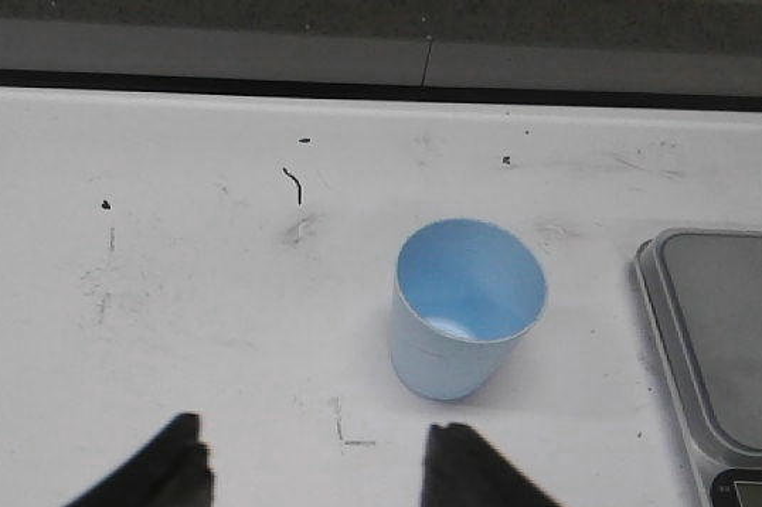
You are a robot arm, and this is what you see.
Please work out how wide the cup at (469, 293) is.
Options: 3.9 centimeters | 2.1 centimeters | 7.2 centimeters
7.2 centimeters
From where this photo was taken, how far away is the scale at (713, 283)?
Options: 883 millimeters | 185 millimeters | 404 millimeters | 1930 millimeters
404 millimeters
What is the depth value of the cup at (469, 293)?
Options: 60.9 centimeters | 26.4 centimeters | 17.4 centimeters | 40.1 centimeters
40.1 centimeters
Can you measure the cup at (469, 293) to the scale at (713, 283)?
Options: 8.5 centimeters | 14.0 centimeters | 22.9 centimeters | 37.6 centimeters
14.0 centimeters
